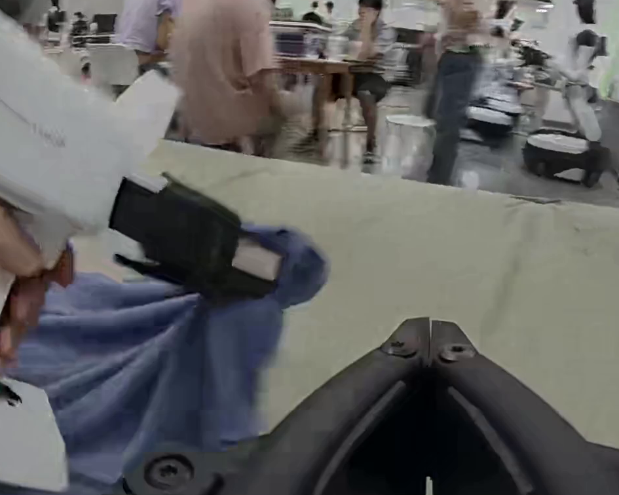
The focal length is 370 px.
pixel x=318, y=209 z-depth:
32.1 inches
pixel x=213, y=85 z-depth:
53.4 inches
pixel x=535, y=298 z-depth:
20.6 inches
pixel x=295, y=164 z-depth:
42.6 inches
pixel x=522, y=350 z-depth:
16.9 inches
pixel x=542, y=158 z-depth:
92.8 inches
